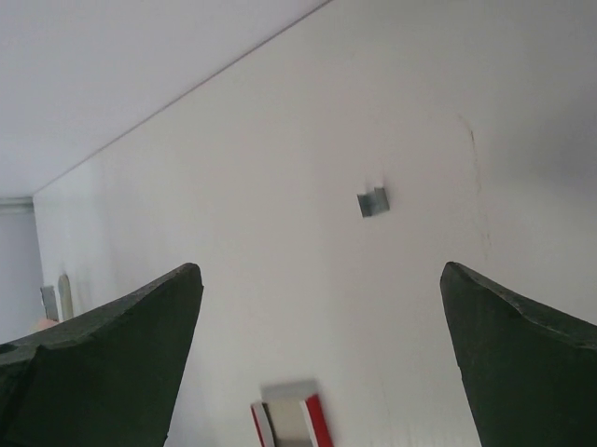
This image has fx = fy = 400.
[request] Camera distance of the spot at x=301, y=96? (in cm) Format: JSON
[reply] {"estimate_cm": 25.3}
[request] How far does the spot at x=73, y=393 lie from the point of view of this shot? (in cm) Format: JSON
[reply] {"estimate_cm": 7.5}
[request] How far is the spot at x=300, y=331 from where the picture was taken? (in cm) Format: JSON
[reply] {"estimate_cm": 27.1}
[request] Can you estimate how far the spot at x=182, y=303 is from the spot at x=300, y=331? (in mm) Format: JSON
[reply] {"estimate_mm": 154}
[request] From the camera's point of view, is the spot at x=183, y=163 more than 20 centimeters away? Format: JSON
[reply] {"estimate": true}
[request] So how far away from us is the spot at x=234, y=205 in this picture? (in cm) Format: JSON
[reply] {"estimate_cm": 31.7}
